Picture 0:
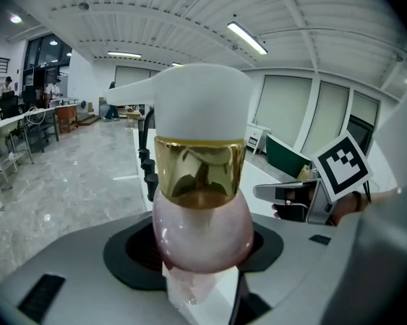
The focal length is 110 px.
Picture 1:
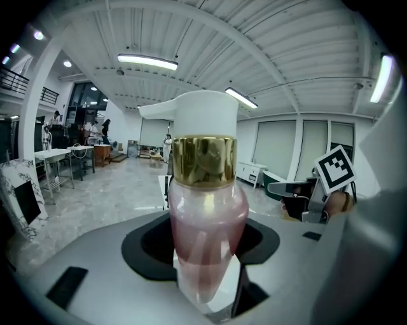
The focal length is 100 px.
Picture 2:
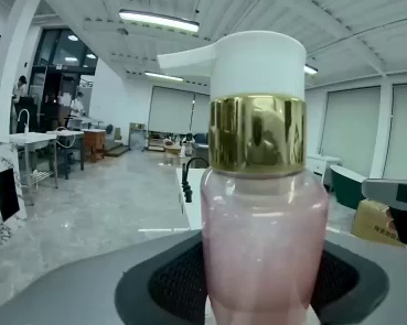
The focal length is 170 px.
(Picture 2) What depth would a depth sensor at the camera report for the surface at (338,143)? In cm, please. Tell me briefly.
Close to 312 centimeters.
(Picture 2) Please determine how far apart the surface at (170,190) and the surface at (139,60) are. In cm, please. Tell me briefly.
409 centimeters
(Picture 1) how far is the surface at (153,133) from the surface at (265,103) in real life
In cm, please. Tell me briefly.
Close to 511 centimeters.
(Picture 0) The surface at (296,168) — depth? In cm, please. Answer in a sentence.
The depth is 219 centimeters.
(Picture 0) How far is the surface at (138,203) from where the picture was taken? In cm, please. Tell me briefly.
Looks like 89 centimeters.
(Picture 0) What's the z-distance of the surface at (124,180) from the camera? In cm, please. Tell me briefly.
Depth: 107 centimeters.
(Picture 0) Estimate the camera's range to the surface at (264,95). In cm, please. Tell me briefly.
305 centimeters or so.
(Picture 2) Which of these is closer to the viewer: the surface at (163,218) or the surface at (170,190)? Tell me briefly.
Going with the surface at (163,218).
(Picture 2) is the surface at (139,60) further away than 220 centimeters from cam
yes
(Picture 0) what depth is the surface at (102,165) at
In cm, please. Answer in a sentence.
It's roughly 116 centimeters from the lens.
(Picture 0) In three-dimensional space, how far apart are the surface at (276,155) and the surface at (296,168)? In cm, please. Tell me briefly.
roughly 59 centimeters
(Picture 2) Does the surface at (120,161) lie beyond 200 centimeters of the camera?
yes
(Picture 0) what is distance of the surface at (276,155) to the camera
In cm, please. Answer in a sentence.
The depth is 242 centimeters.
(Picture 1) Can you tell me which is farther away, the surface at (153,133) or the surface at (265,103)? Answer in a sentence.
The surface at (153,133) is deeper.
